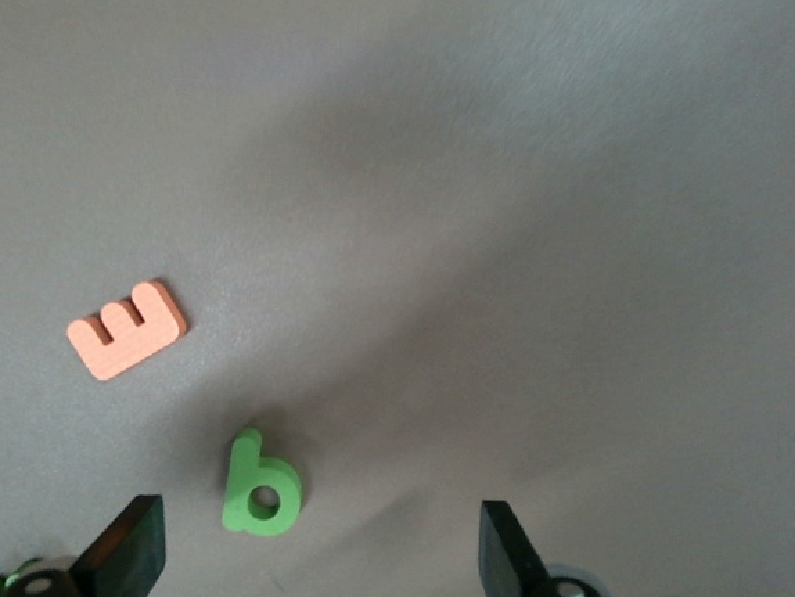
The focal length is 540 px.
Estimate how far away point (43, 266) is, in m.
0.167
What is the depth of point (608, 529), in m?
0.184
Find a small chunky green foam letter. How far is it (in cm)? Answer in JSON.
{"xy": [251, 473], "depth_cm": 17.1}
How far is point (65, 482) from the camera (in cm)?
17.8
